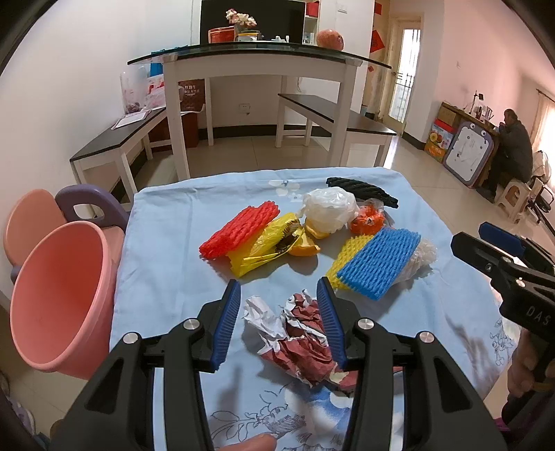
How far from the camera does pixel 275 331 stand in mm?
153

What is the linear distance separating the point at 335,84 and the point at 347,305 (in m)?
2.061

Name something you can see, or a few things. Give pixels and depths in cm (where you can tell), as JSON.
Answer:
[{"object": "red foam net", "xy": [240, 230]}, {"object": "crumpled red-and-white wrapper", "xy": [295, 336], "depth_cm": 15.8}, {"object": "orange wrapper", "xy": [367, 218], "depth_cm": 25.4}, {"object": "counter", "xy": [166, 263], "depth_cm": 22.0}, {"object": "pink bucket", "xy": [59, 298]}, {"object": "black foam net", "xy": [360, 191]}]

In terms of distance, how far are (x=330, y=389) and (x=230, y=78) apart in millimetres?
1894

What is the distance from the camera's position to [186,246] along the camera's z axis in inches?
9.55

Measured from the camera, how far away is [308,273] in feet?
0.762

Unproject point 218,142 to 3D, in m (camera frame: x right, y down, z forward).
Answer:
(-0.511, -0.731, 1.663)

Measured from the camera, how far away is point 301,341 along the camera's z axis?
5.87 inches

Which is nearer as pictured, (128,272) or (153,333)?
(153,333)

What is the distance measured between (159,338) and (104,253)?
0.181 metres

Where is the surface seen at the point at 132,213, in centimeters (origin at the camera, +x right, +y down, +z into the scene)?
(-22.3, -2.3, 27.1)

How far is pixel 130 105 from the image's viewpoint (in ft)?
3.286

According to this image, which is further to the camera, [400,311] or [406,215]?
[406,215]

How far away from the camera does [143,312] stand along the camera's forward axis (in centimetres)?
17.1

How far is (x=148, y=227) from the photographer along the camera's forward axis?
25.5 cm

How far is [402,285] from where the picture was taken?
221 millimetres

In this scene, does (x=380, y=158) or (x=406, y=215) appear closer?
(x=406, y=215)

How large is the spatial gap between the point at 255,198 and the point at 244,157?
126.9 centimetres
